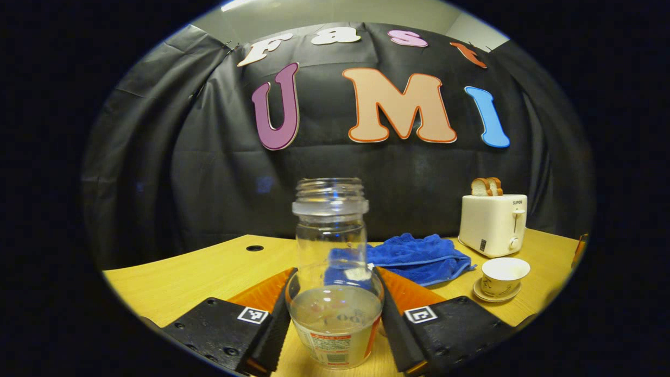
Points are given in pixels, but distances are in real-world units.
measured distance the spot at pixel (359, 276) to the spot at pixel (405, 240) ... 32.9 cm.
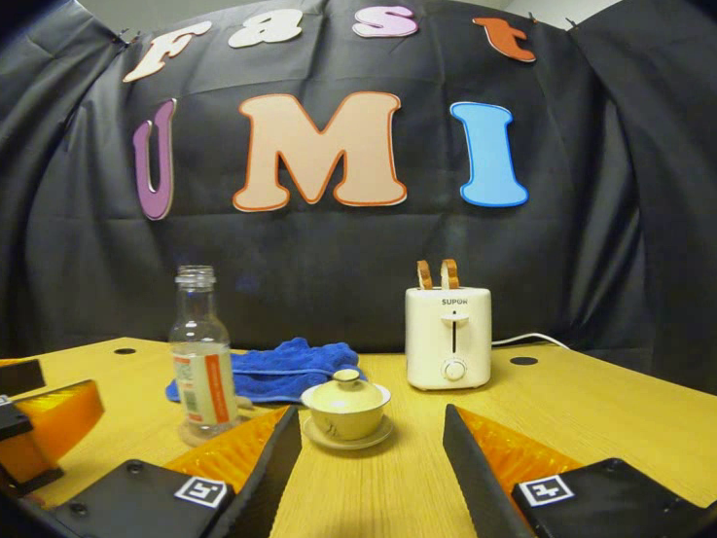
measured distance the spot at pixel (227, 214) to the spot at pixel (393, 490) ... 65.2 cm.
